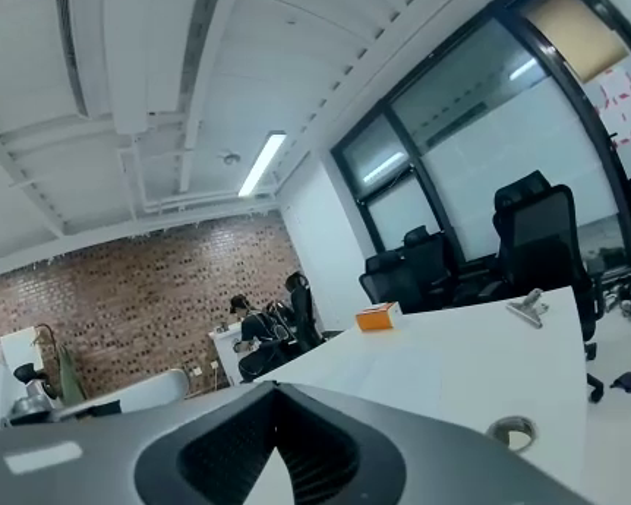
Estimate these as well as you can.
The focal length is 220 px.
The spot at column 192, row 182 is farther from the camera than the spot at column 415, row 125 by 49 cm.
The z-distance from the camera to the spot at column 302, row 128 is 267 cm.
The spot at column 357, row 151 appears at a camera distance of 276 cm.
